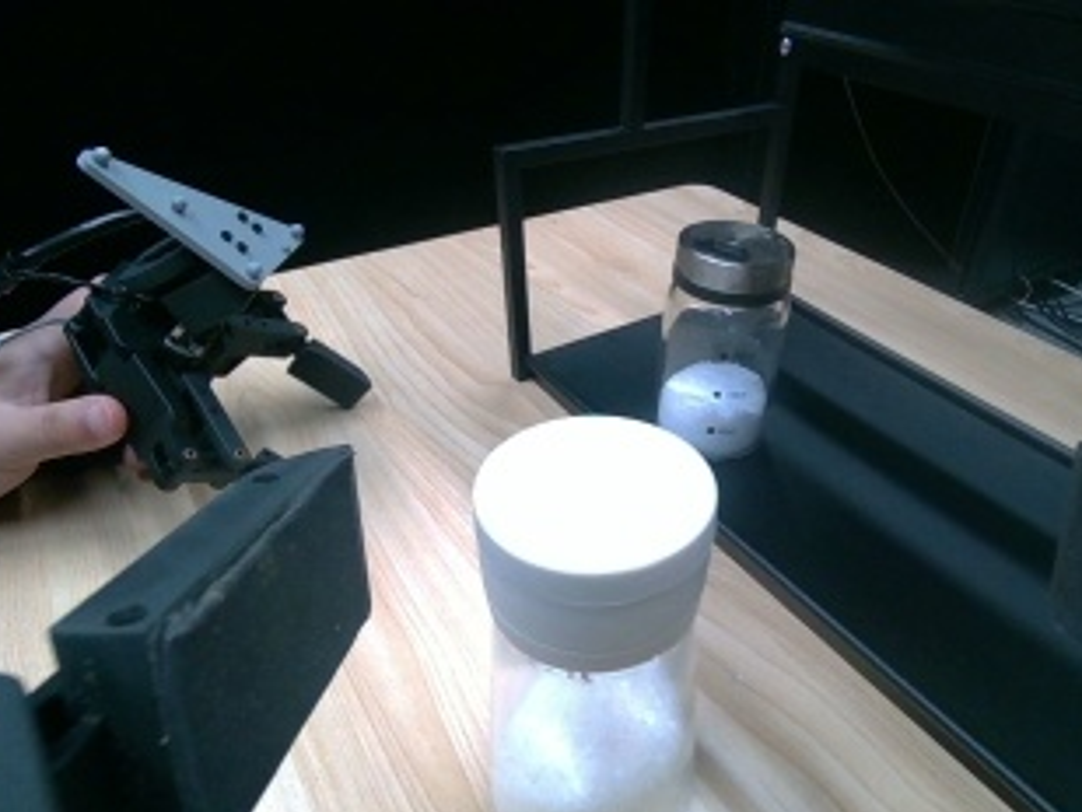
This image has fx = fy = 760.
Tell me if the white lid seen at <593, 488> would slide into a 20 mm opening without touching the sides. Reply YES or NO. NO.
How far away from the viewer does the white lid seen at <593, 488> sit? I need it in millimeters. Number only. 153
